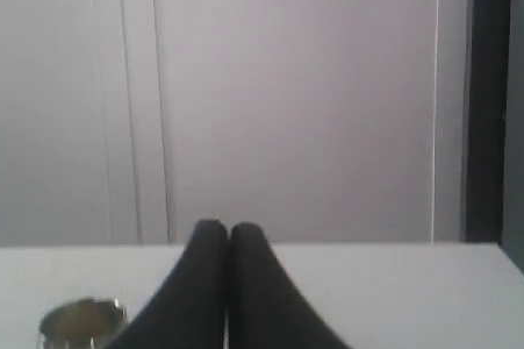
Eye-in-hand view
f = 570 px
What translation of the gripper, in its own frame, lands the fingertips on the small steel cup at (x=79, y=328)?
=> The hand-frame displacement from the fingertips to the small steel cup at (x=79, y=328) is 122 mm left, 270 mm down and 293 mm forward.
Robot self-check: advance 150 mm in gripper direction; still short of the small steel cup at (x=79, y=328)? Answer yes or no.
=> Yes
